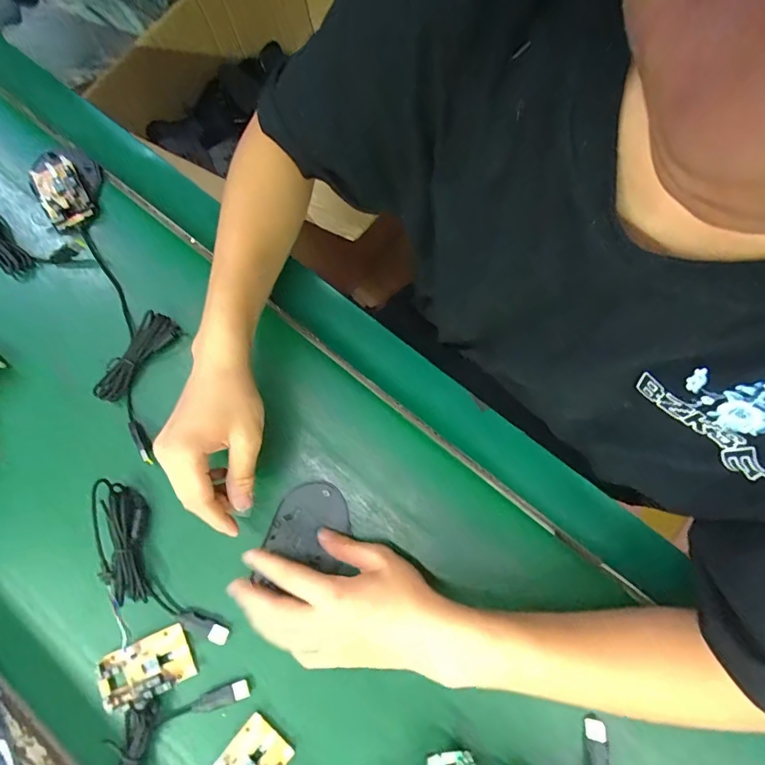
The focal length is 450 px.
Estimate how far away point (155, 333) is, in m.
0.454
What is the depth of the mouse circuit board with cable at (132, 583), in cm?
39.6
